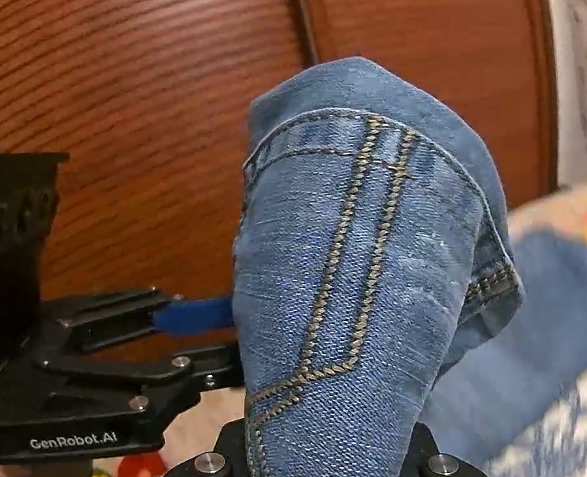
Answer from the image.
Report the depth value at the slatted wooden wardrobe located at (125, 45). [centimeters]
58.5
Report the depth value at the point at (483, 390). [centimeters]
25.1
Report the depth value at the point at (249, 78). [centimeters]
69.4
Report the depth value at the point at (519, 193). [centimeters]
103.8
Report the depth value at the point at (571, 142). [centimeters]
176.7
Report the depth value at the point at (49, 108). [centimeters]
56.9
